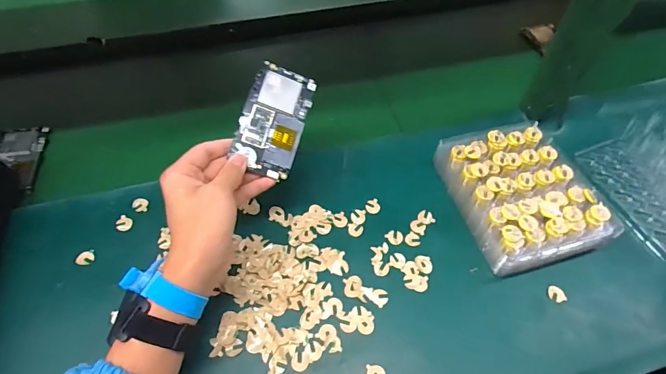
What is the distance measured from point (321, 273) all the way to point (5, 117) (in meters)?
0.50

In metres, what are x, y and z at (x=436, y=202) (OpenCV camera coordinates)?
(0.129, 0.019, 0.495)

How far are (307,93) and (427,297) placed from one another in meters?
0.26

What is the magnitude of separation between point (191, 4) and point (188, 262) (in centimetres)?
80.7

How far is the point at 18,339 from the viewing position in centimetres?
37.5

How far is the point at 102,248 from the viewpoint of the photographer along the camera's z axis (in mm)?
436

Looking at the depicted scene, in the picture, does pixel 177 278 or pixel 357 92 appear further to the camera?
pixel 357 92

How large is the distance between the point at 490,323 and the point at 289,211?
0.25 meters

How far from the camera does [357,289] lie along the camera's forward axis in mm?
430

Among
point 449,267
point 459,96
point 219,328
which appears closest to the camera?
point 219,328

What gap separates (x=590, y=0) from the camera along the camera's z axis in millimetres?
413

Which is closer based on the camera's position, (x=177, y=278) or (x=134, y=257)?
(x=177, y=278)

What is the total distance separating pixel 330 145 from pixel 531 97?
0.927 feet

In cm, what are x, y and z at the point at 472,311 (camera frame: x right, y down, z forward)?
(14.7, 13.1, 41.9)

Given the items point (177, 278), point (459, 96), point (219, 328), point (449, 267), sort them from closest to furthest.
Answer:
point (177, 278) → point (219, 328) → point (449, 267) → point (459, 96)

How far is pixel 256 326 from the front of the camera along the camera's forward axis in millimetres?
401

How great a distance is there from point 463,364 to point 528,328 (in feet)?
0.26

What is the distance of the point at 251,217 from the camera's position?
478mm

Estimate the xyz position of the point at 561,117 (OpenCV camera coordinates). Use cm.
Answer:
(31.5, -9.6, 55.1)

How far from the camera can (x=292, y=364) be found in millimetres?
383

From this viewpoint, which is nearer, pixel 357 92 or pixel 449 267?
pixel 449 267

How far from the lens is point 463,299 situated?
16.78 inches

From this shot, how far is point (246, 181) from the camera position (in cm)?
42.1
